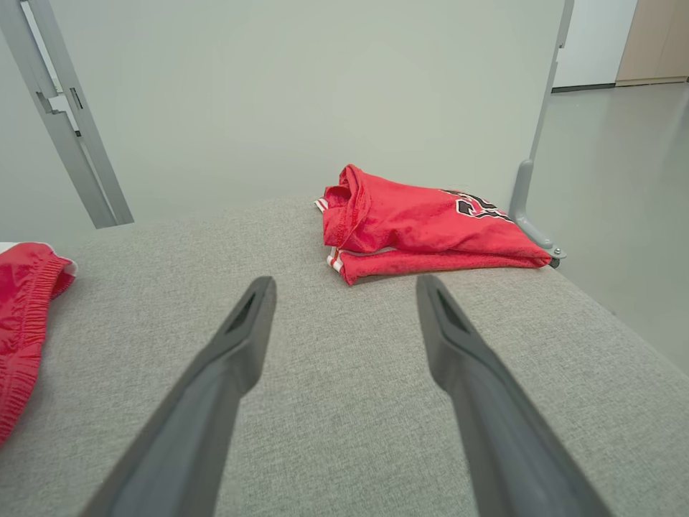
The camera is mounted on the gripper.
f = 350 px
Input: Along the camera's optical axis, how much farther is pixel (576, 87) than pixel (505, 224)?
Output: About 283.7 centimetres
Input: Range to pixel (83, 197)?
Output: About 66.3 centimetres
Input: please estimate depth for pixel (252, 339)
Output: About 8.3 centimetres
Input: Pixel (310, 83) is how far from the camera?
Output: About 67.8 centimetres
Input: Quick check: how far is pixel (90, 183) from pixel (252, 339)?
Output: About 75.5 centimetres
Input: Work out how far pixel (90, 183) is from the camera's viewpoint.
Output: About 65.4 centimetres
Input: For this image, is pixel (34, 273) less than 20 centimetres away from the camera? (yes/no)
Output: No
